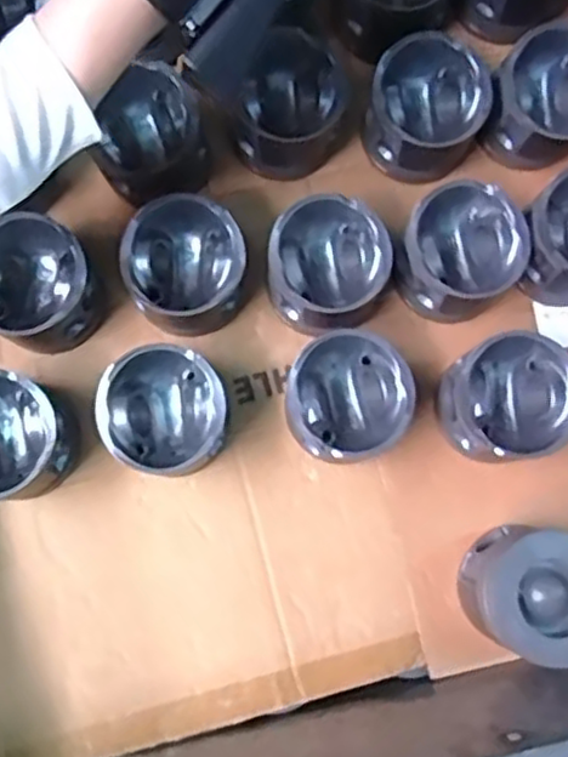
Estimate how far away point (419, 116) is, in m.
0.548
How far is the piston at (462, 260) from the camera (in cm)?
57.7
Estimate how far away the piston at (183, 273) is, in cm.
57.1
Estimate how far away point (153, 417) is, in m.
0.514
